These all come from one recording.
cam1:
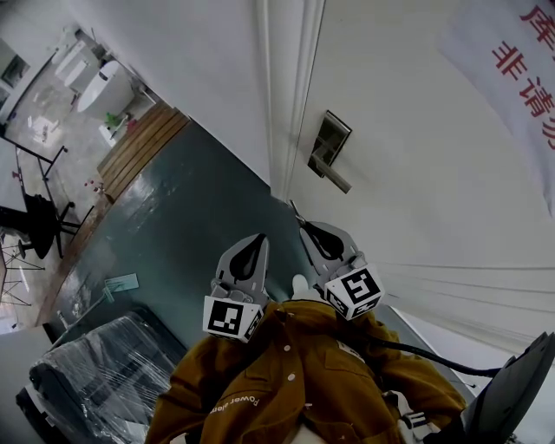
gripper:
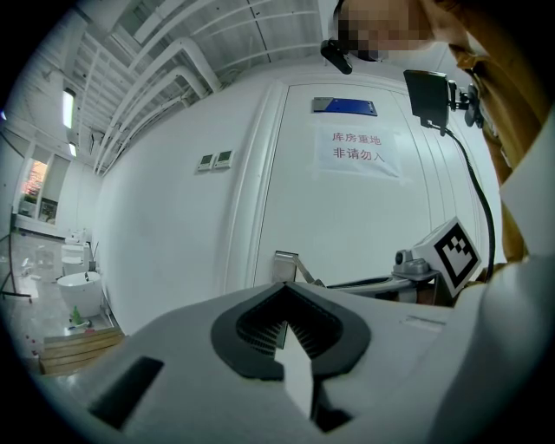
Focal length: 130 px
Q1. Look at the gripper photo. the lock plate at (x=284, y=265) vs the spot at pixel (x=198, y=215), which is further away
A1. the spot at pixel (x=198, y=215)

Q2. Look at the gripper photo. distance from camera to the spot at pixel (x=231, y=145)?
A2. 53.5 cm

